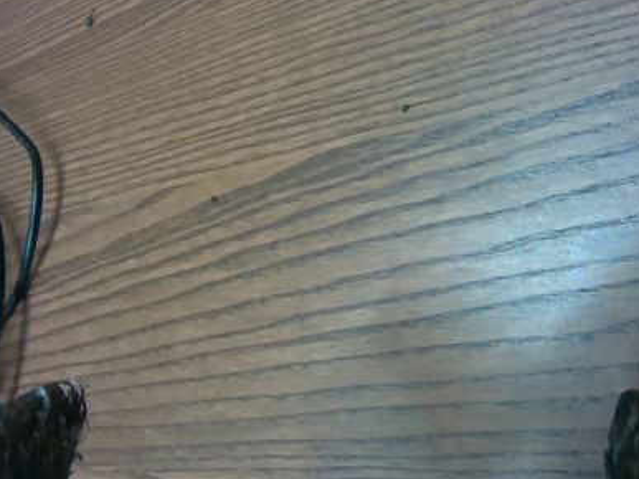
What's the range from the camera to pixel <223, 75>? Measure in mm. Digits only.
231

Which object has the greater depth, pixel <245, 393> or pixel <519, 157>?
pixel <245, 393>

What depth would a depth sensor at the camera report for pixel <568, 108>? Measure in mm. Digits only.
159

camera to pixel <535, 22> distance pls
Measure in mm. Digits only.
166

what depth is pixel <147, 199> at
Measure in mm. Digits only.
247

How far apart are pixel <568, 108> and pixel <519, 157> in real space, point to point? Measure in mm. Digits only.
21

